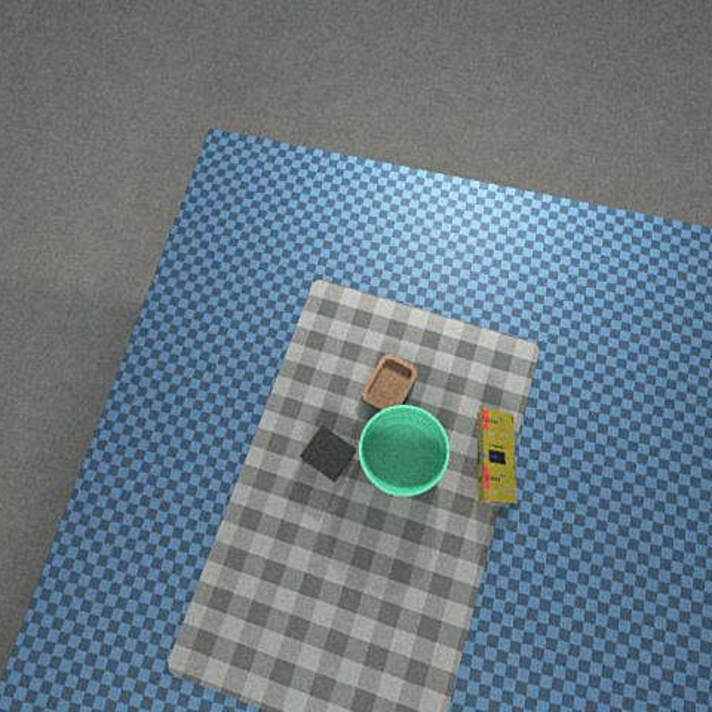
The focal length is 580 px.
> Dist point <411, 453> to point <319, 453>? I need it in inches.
5
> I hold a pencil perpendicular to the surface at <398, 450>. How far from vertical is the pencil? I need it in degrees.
0
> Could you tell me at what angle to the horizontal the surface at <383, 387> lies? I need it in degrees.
1
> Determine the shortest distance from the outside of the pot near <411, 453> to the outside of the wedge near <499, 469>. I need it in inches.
2
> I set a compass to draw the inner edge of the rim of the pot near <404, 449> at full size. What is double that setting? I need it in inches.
4
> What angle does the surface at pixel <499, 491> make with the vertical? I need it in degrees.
48
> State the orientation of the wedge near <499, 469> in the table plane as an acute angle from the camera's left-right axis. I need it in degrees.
88
